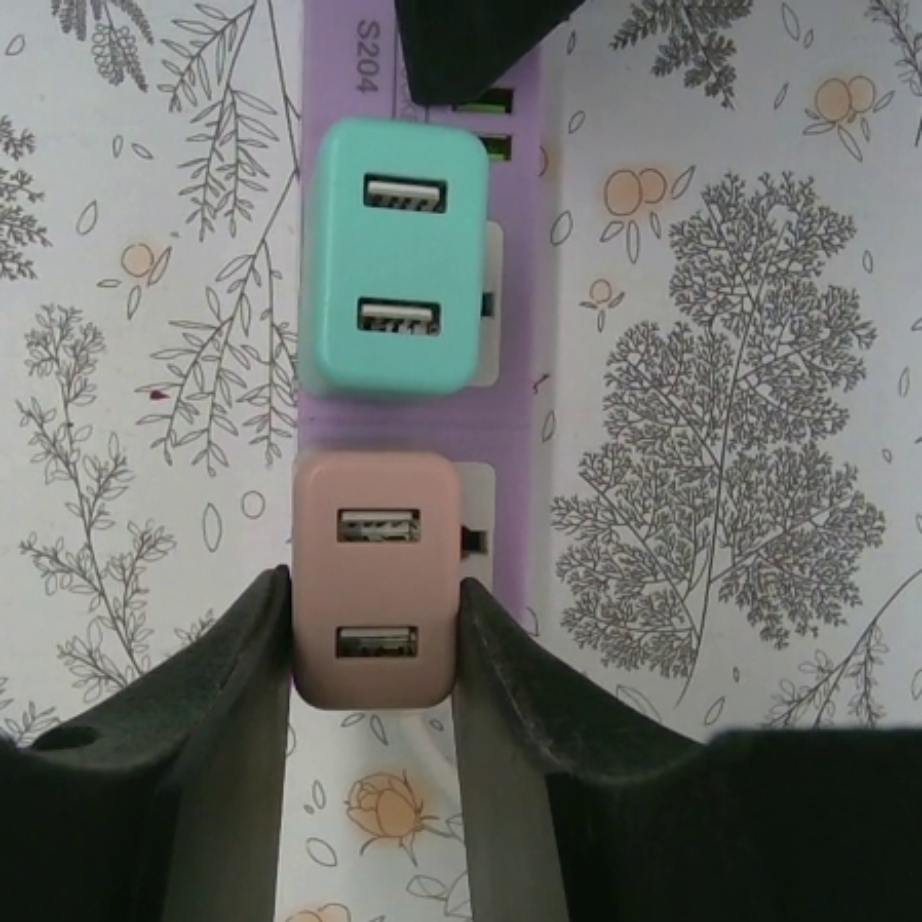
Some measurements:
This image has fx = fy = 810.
If columns are counted from the image's left edge, is the pink plug at (x=376, y=586)'s column number minus the purple power strip's negative or positive?
1) positive
2) negative
2
If a robot mixed up left and right and fetched what it thought was the left one of the purple power strip and the pink plug at (x=376, y=586) in this image, which would it bring, the purple power strip or the pink plug at (x=376, y=586)?
1) the pink plug
2) the purple power strip
2
If this image loads line by line from the bottom up, which of the pink plug at (x=376, y=586) or the teal plug at (x=391, y=259) appears on screen first?
1) the pink plug
2) the teal plug
1
